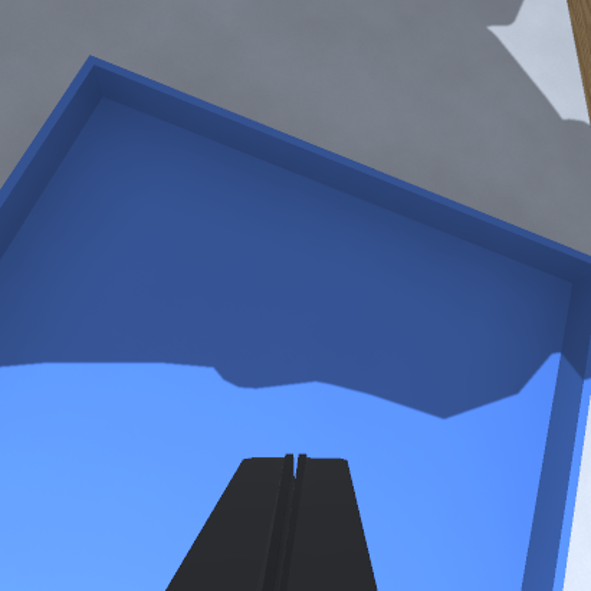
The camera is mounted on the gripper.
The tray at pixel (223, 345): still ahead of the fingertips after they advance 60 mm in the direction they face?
Yes
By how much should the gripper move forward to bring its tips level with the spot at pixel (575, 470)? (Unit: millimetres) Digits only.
101
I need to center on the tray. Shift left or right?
left
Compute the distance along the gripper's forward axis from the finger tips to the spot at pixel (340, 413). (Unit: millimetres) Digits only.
116
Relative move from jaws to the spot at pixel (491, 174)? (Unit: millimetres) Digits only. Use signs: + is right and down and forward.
77, -8, 208
